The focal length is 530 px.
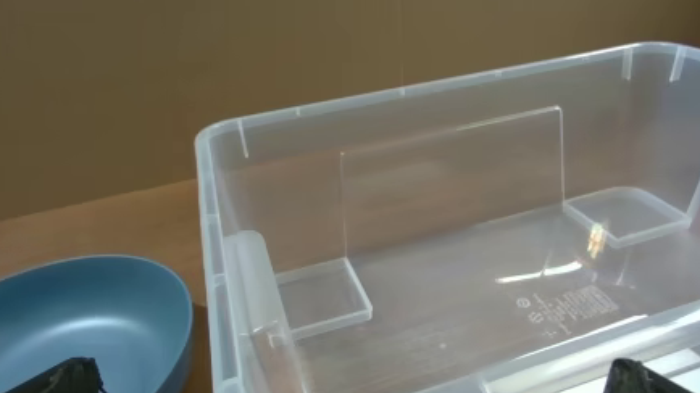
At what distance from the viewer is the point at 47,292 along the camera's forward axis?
388mm

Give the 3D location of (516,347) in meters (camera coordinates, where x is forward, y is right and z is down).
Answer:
(0.332, 0.106, 0.096)

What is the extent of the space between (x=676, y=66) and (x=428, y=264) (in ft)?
0.83

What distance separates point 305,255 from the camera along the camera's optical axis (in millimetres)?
421

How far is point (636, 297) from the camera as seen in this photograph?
0.36 m

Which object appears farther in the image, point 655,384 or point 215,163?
point 215,163

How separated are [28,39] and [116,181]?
16.7 centimetres

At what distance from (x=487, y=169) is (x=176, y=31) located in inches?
13.57

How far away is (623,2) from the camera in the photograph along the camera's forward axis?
2.240ft

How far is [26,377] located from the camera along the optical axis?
35.5 centimetres

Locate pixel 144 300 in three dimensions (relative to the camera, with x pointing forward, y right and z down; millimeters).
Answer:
(380, -149, 76)

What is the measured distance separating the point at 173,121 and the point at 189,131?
20mm

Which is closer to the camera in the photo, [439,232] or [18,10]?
[439,232]

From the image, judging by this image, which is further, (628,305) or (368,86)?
(368,86)

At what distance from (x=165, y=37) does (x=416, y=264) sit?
0.35m

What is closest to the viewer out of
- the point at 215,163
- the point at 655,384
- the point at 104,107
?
the point at 655,384

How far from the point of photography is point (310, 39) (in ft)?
1.92

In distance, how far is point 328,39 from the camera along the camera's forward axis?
1.938ft

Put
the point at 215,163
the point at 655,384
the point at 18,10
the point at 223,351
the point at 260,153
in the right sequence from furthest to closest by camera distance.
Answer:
the point at 18,10
the point at 260,153
the point at 215,163
the point at 223,351
the point at 655,384

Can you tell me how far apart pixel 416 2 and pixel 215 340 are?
521mm

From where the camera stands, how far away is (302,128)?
0.37 metres

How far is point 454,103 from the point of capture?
1.308 ft

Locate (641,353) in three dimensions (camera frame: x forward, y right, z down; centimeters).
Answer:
(15.3, 8.6, 4.7)
